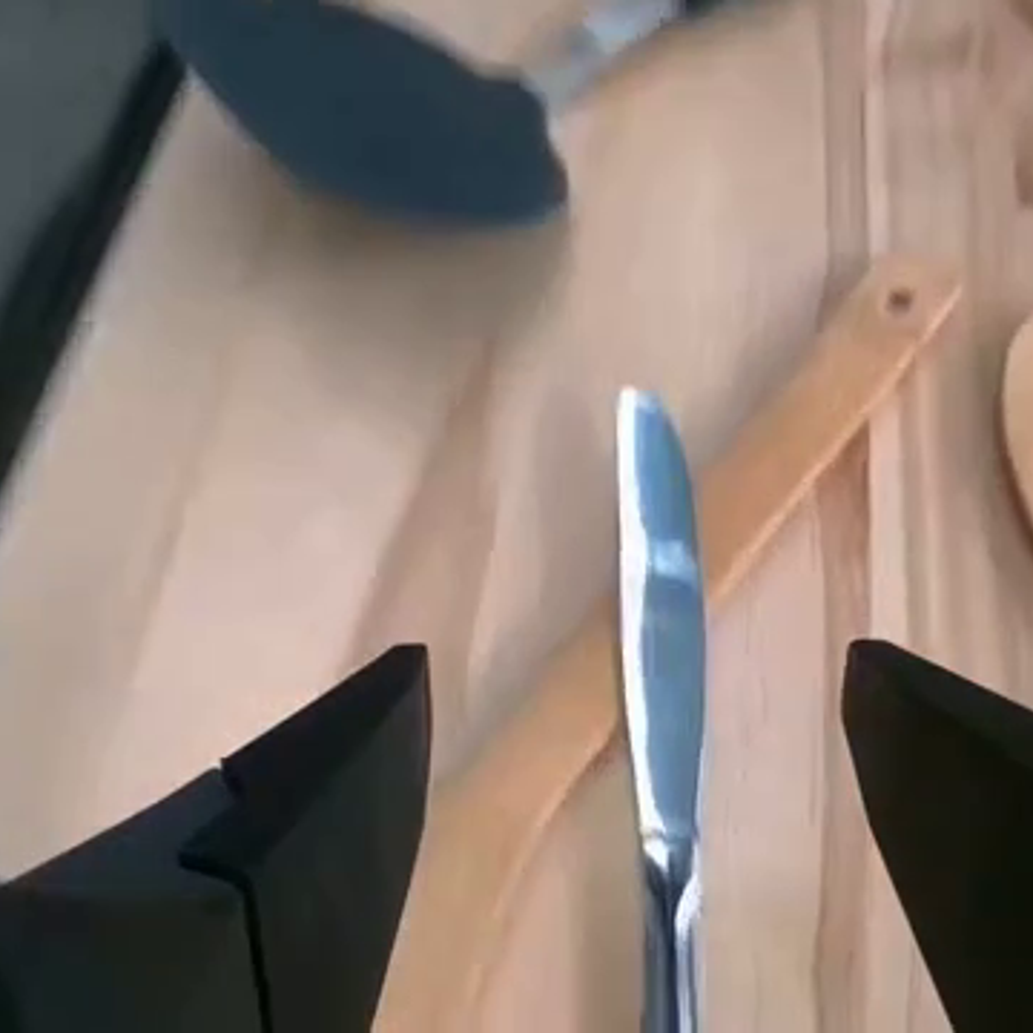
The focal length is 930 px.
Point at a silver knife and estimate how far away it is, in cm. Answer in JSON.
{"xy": [655, 618], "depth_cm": 21.2}
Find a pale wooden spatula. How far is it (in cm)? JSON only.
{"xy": [578, 715], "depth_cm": 21.1}
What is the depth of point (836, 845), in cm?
20.0
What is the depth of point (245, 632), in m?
0.228
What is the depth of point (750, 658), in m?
0.219
